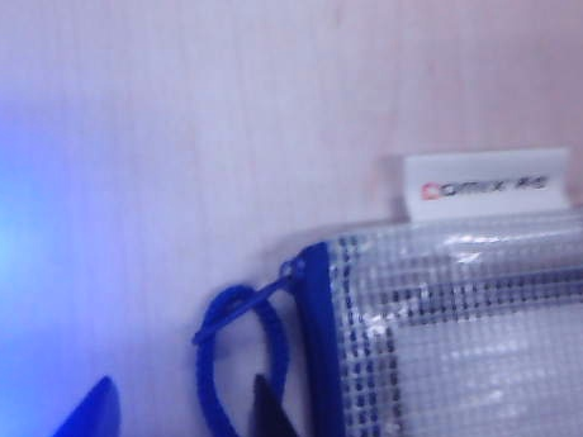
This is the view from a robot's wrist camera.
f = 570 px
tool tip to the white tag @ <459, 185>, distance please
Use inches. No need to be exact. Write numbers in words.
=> three inches
